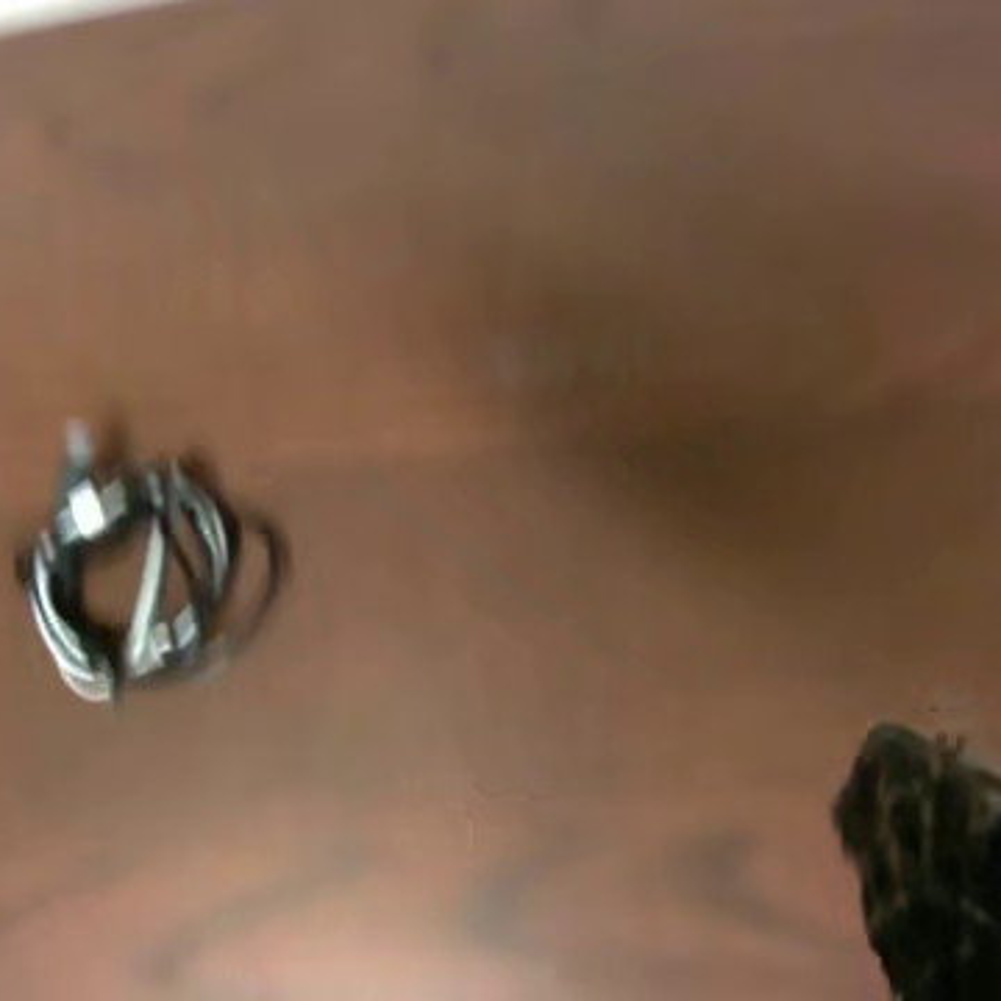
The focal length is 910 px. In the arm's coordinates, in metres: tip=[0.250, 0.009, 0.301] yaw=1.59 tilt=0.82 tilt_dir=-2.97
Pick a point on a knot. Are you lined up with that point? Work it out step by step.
Knot: at (143, 582)
Going straight down, the gripper lands at: (494, 850)
Offset right in the image ~ -0.167 m
Offset up in the image ~ 0.123 m
Image right, in the arm's axes = (cos(yaw), sin(yaw)) = (cos(1.59), sin(1.59)) = (-0.019, 1.000)
Image up, in the arm's axes = (-sin(yaw), cos(yaw)) = (-1.000, -0.019)
Move = offset right * image right + offset up * image up = -0.167 * (-0.019, 1.000) + 0.123 * (-1.000, -0.019) = (-0.120, -0.169) m
Target = tip + move = (0.250, 0.009) + (-0.120, -0.169) = (0.130, -0.160) m
Distance to move = sqrt((-0.120)**2 + (-0.169)**2) = 0.207 m
Lined up (within 0.02 m)? 0.207 >= 0.02, so no
